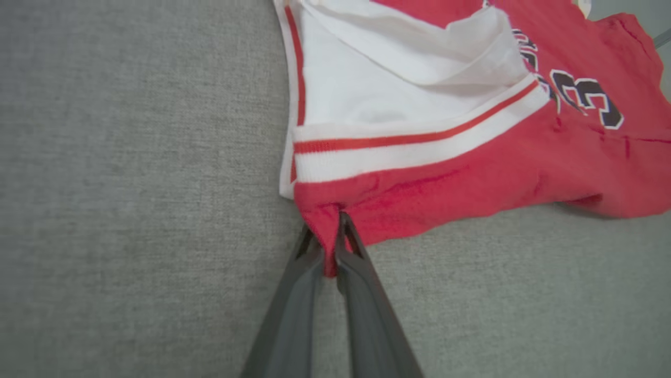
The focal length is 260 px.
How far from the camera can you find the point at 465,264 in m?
0.124

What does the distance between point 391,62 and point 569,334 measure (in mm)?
178

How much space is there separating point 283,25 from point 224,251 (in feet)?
0.359

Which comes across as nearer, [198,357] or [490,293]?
[198,357]

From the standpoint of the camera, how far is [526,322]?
128mm

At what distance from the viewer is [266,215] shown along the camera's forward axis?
9.9 cm

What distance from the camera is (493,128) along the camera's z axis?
0.440ft

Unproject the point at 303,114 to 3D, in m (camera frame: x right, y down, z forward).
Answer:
(-0.014, -0.037, 0.108)

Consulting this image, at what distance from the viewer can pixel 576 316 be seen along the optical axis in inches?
5.62

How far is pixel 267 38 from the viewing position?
120 mm

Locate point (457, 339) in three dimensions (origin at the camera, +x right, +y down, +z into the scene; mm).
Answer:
(54, 62, 113)

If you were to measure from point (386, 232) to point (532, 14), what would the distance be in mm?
259

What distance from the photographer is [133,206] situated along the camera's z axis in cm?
8.5

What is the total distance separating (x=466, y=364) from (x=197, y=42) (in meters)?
0.184

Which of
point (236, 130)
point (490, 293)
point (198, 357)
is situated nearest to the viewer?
point (198, 357)

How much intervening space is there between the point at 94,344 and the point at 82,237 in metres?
0.033

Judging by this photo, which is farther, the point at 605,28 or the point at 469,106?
the point at 605,28

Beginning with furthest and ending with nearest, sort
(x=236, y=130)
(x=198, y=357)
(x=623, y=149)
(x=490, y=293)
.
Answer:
(x=623, y=149) → (x=490, y=293) → (x=236, y=130) → (x=198, y=357)

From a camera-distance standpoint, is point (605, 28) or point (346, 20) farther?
point (605, 28)

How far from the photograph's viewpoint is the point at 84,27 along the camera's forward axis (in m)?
0.095

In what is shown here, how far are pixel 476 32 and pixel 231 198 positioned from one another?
143 mm

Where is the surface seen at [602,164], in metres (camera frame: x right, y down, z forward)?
(0.180, -0.025, 0.167)

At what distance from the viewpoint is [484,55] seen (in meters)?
0.124
